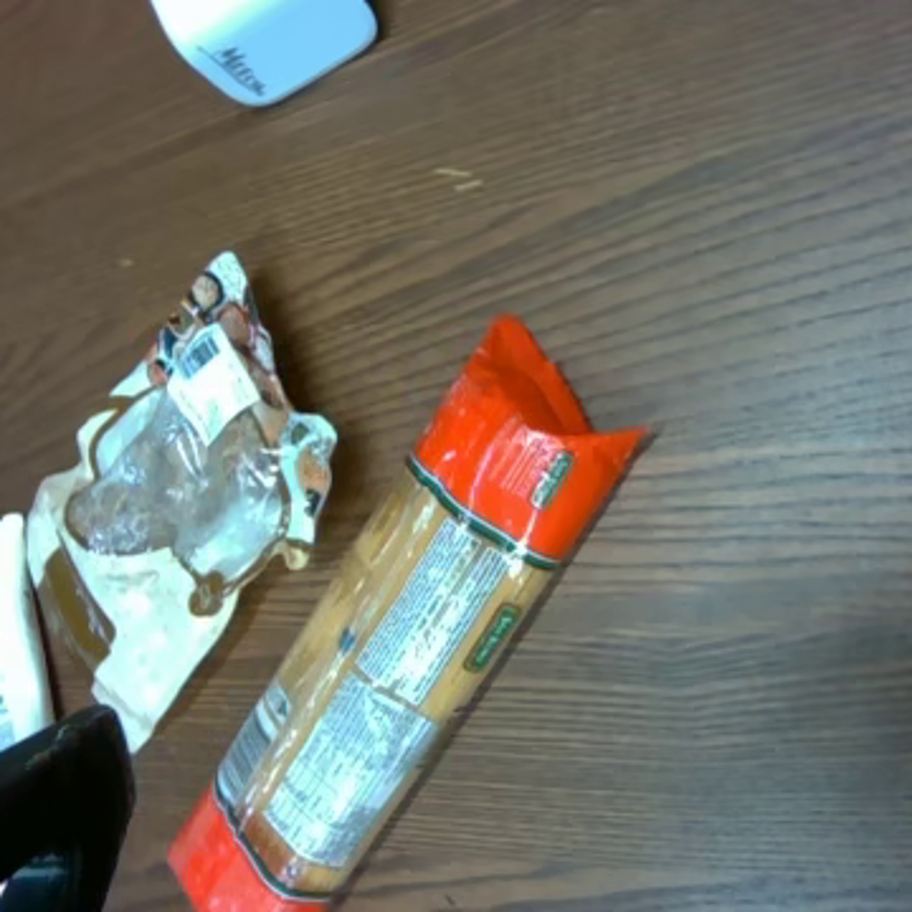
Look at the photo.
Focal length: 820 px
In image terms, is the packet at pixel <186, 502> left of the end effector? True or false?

True.

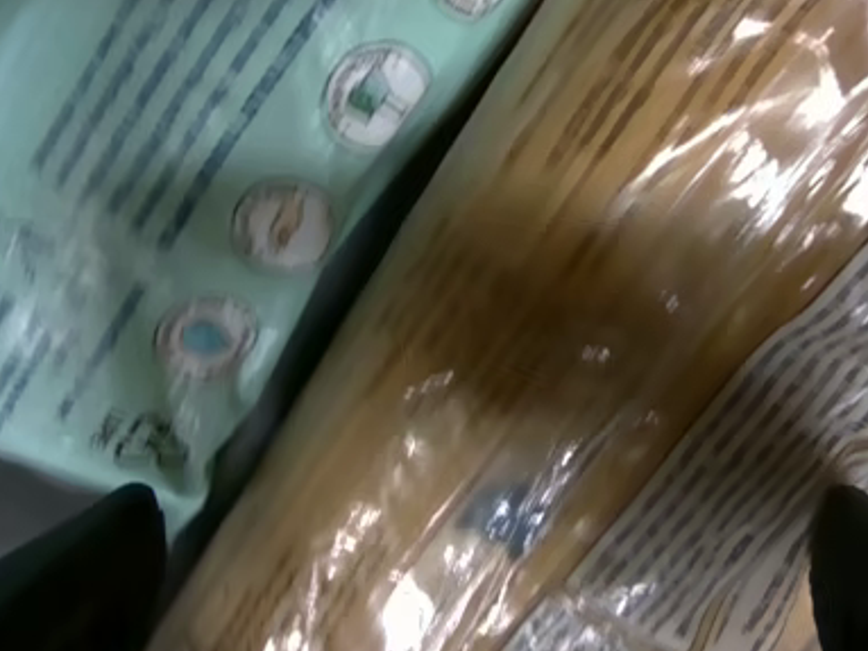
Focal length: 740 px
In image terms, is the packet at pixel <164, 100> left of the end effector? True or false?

True.

